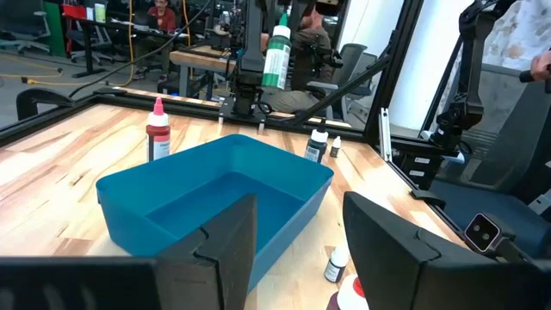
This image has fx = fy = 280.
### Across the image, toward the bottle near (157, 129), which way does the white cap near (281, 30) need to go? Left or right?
left

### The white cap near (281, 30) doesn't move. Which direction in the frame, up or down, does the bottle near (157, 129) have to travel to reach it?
up

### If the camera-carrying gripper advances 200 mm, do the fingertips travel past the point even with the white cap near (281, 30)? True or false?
false

